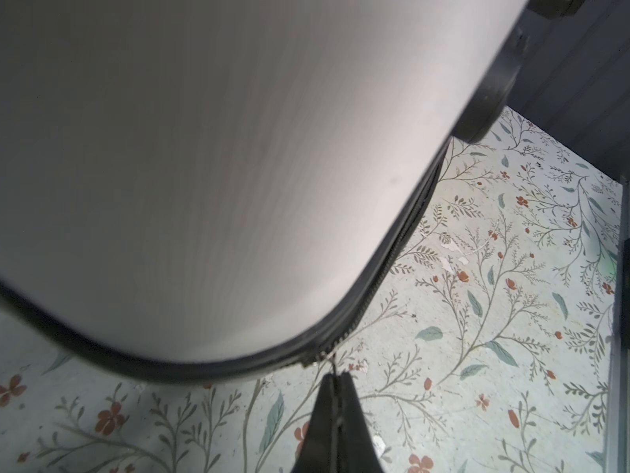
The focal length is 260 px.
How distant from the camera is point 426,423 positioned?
173 millimetres

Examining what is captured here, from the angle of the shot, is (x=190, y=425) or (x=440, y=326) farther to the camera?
(x=440, y=326)

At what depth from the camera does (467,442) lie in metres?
0.172

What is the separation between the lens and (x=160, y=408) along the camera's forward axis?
5.99 inches

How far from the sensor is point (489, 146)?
39.2 centimetres

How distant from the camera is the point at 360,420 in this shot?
7.0 cm

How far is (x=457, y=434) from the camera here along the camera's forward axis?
17.4 cm

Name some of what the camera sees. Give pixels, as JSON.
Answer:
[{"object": "luggage", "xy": [202, 164]}]

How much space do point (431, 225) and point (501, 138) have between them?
0.272 m

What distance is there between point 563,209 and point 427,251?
0.265 metres

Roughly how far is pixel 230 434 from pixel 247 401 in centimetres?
1.6

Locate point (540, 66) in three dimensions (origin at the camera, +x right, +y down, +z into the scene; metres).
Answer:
(0.441, -0.309, 0.481)

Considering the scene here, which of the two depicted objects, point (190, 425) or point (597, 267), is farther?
point (597, 267)

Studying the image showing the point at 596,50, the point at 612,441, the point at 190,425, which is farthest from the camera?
the point at 596,50

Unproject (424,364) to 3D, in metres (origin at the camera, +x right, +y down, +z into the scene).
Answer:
(0.084, 0.090, 0.195)

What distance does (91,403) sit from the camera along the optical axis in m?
0.148

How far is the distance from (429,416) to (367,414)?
46 millimetres

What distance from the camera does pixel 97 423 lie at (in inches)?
5.69
